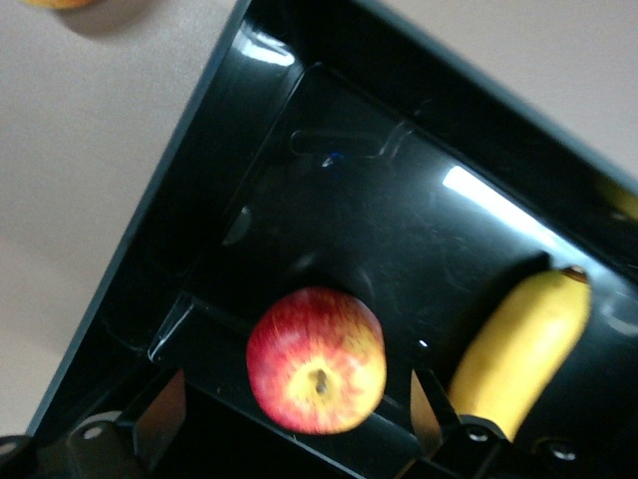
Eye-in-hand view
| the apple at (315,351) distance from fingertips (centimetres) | 2.0 |
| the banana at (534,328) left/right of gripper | right |
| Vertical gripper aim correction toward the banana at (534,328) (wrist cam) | up |
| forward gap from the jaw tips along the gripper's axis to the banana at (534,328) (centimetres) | 4.3 |
